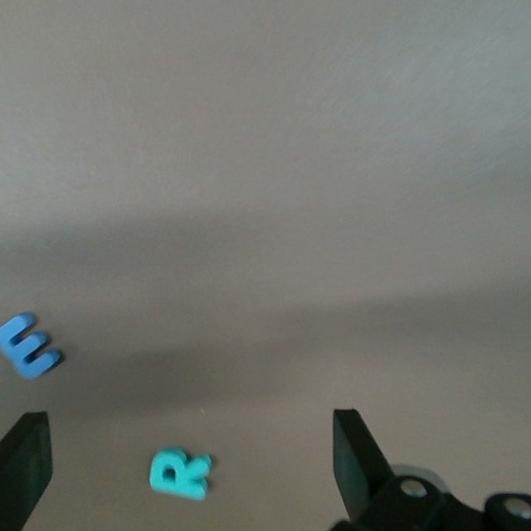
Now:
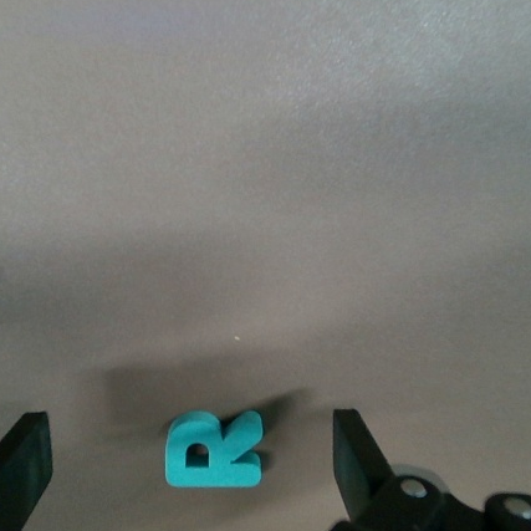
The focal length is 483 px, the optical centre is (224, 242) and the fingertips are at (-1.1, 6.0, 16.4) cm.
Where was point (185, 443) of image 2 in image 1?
[163, 465]
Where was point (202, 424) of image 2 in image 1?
[175, 456]
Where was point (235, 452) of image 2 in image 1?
[191, 476]
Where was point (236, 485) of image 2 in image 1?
[190, 494]
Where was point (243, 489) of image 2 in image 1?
[194, 497]
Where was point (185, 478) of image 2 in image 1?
[161, 485]
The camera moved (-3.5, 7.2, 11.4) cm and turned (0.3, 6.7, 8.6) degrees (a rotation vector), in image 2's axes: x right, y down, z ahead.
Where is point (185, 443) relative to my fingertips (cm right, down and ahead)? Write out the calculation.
Same point in image 1: (163, 465)
Lens distortion: small
With the camera's turn undone = (163, 465) rotated by (-0.3, -6.7, -8.6) degrees = (140, 483)
Disparity in x = 140 - 185 = -45 px
Pixels from centre = 140 - 224 = -84 px
Depth = (focal length × move right - pixels from centre × move ahead) / disparity = (483 × (-3.5) - (-84) × 11.4) / (-45) = (-1690.5 - (-957.6)) / (-45) = -732.9 / (-45) = 16.3 cm
Right of the camera = (x - centre x) × depth / focal length = (185 - 224) × 16.3 / 483 = -1.3 cm
Down from the camera = (y - centre y) × depth / focal length = (443 - 242) × 16.3 / 483 = 6.8 cm
From the fingertips = (right, down, depth) - fingertips = (-1.3, 6.8, 16.3) - (-1.1, 6.0, 16.4) = (-0.2, 0.8, -0.1) cm
Between the fingers? yes
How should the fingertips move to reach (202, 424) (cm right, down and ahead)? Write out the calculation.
Same point in image 1: (175, 456)
Lens distortion: small
With the camera's turn undone = (175, 456) rotated by (-0.3, -6.7, -8.6) degrees = (151, 472)
Disparity in x = 151 - 202 = -51 px
Pixels from centre = 151 - 224 = -73 px
Depth = (focal length × move right - pixels from centre × move ahead) / disparity = (483 × (-3.5) - (-73) × 11.4) / (-51) = (-1690.5 - (-832.2)) / (-51) = -858.3 / (-51) = 16.8 cm
Right of the camera = (x - centre x) × depth / focal length = (202 - 224) × 16.8 / 483 = -0.8 cm
Down from the camera = (y - centre y) × depth / focal length = (424 - 242) × 16.8 / 483 = 6.3 cm
From the fingertips = (right, down, depth) - fingertips = (-0.8, 6.3, 16.8) - (-1.1, 6.0, 16.4) = (0.3, 0.3, 0.4) cm
Between the fingers? yes
